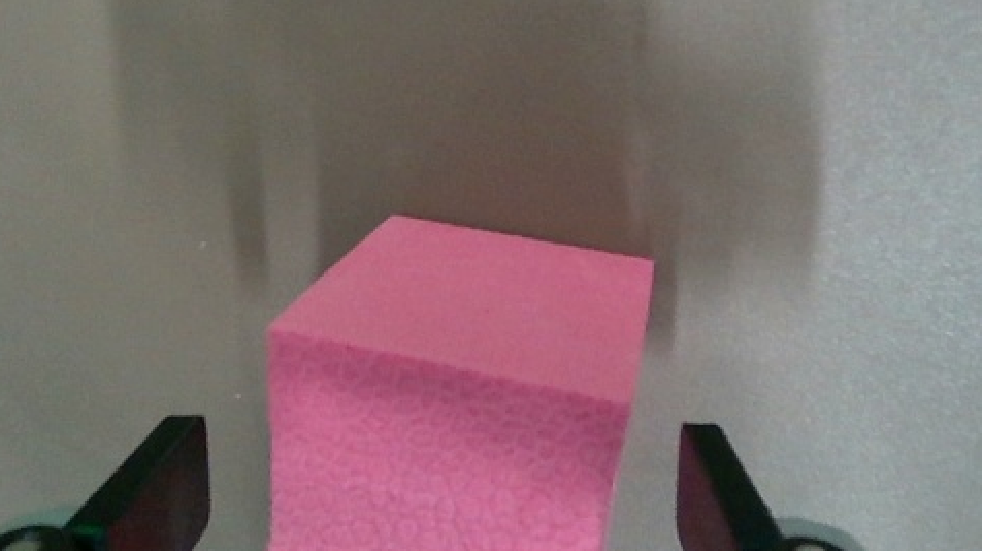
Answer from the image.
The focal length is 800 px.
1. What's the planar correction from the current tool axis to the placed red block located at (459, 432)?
Right: 0.5 cm and up: 2.3 cm.
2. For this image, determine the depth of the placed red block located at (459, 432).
12.6 cm.
